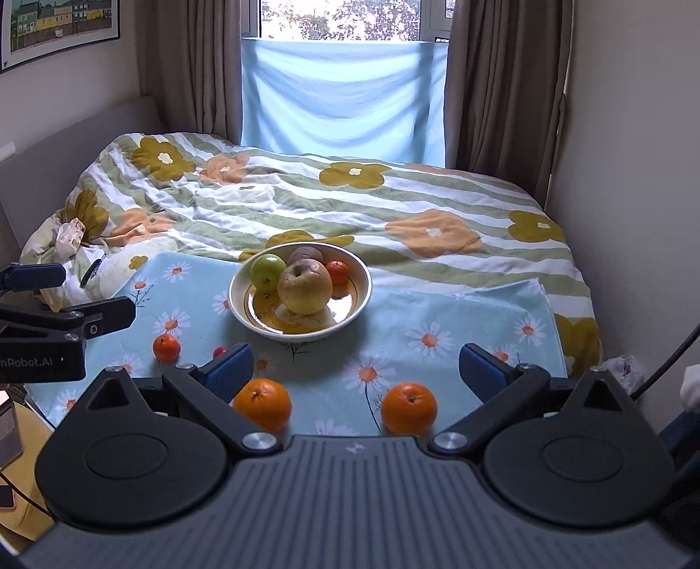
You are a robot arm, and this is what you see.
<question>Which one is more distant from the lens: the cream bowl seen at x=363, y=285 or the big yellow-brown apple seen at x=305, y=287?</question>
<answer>The cream bowl</answer>
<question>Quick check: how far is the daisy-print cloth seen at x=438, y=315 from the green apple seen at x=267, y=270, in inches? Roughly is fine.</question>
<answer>10 inches</answer>
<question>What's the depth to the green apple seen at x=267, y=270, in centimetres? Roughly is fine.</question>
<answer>44 centimetres</answer>
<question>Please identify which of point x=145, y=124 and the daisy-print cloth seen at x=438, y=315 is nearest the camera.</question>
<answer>The daisy-print cloth seen at x=438, y=315</answer>
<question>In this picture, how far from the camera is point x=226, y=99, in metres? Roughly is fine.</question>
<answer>1.51 metres</answer>
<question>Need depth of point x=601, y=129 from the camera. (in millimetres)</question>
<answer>833 millimetres</answer>
